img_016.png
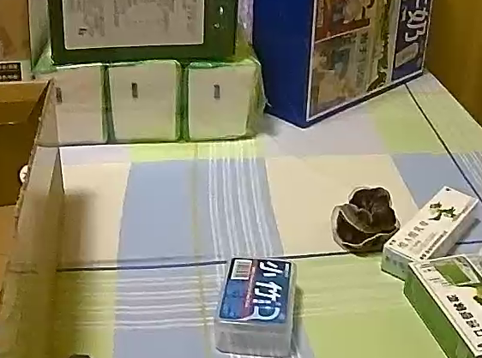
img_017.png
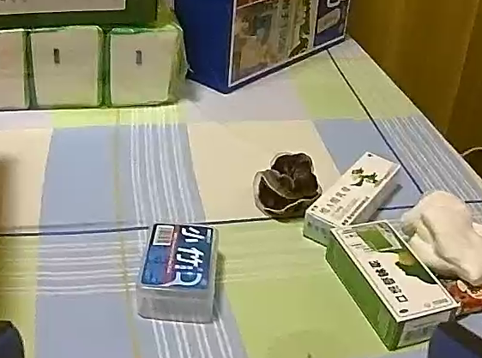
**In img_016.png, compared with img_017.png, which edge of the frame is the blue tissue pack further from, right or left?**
left

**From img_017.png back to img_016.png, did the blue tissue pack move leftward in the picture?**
no

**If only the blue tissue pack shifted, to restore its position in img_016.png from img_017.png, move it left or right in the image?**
right

